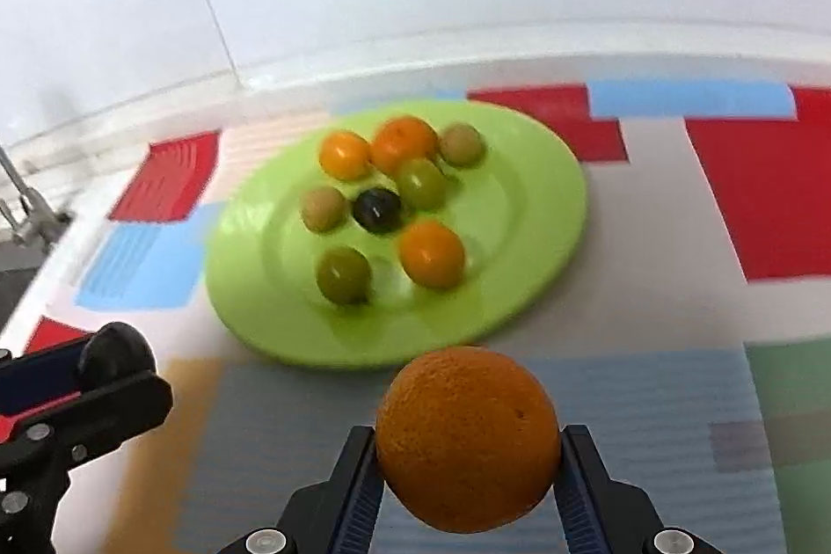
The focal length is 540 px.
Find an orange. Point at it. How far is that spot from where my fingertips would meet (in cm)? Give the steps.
Where the fingertips would meet: pixel (472, 444), depth ~ 12.9 cm
Orange: pixel (467, 426), depth ~ 10.0 cm
Forward = object depth - fingertip depth = 10.0 - 12.9 = -2.9 cm
Right of the fingertips ~ -0.1 cm
Down from the fingertips ~ -1.2 cm
Total distance = sqrt(forward**2 + right**2 + down**2) = sqrt((-2.9)**2 + (-0.1)**2 + (-1.2)**2) = 3.1 cm
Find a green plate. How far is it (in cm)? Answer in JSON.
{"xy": [515, 211], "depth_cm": 29.0}
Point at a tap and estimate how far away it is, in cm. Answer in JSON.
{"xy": [42, 223], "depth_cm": 38.9}
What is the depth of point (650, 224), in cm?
28.2
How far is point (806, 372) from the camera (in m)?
0.207
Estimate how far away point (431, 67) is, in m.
0.363
